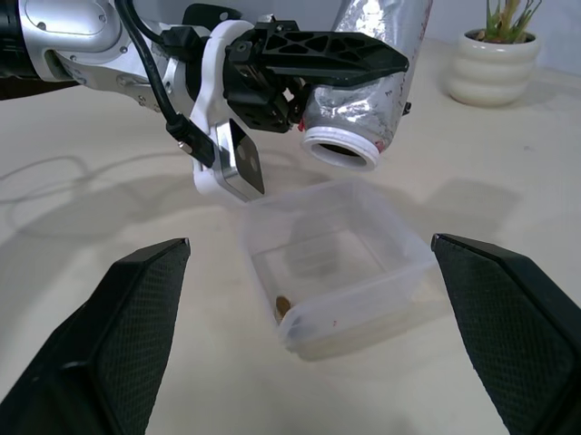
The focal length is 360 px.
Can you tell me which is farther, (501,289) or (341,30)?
(341,30)

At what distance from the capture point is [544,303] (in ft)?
0.206

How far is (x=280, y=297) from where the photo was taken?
239 millimetres

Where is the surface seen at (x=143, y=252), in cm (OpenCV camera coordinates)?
(-3.4, 0.9, 8.5)

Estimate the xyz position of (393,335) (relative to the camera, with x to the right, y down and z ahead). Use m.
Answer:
(0.064, 0.073, 0.213)

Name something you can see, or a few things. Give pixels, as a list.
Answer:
- shallow clear plastic square box (331, 263)

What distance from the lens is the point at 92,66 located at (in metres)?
0.219

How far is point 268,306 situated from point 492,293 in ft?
0.536

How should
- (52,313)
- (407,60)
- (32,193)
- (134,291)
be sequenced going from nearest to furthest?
(134,291) → (407,60) → (52,313) → (32,193)

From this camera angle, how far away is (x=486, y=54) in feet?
1.383

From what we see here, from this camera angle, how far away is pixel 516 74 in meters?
0.426

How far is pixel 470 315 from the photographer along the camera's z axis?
84 mm

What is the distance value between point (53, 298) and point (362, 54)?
10.05 inches

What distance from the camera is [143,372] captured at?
0.229 feet

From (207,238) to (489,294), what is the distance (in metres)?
0.236

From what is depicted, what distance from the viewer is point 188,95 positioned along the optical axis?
221mm

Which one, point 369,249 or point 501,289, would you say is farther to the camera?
point 369,249

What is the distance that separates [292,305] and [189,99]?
14.8cm
